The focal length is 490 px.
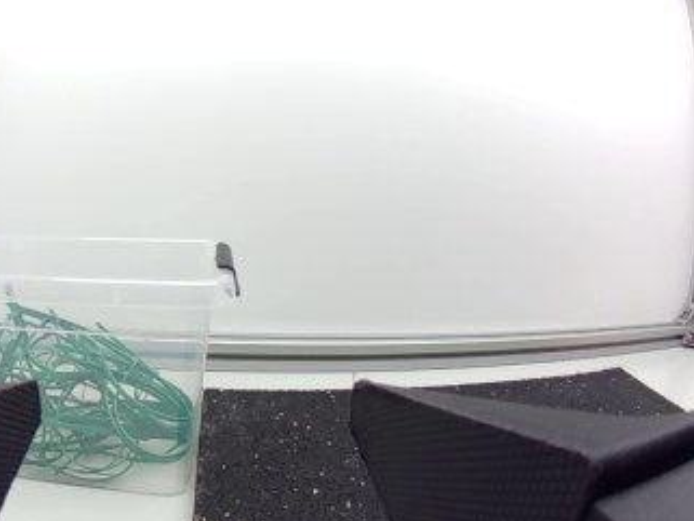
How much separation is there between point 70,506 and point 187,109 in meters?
0.470

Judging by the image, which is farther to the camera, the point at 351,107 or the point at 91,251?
the point at 351,107

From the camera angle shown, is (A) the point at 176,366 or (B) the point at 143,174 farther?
(B) the point at 143,174

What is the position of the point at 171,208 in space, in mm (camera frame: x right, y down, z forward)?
(-217, -66, 581)

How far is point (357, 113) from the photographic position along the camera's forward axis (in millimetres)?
623

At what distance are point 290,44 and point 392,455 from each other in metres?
0.591

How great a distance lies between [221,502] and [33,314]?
0.618 ft

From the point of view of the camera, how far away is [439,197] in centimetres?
67.3

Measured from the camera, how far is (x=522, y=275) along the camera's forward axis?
73.3 centimetres

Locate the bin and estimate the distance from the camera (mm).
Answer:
(63, 247), 412 mm

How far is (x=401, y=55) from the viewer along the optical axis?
0.625 metres

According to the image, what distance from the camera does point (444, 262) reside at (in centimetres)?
69.2

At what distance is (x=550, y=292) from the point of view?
2.475 feet

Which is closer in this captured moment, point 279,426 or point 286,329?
point 279,426

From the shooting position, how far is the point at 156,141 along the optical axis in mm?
562

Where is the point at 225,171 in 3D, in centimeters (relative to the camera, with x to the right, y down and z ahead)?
(-14.8, -11.1, 59.2)

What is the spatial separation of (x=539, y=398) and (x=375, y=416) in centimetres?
52.5

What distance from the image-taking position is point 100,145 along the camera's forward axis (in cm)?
54.3
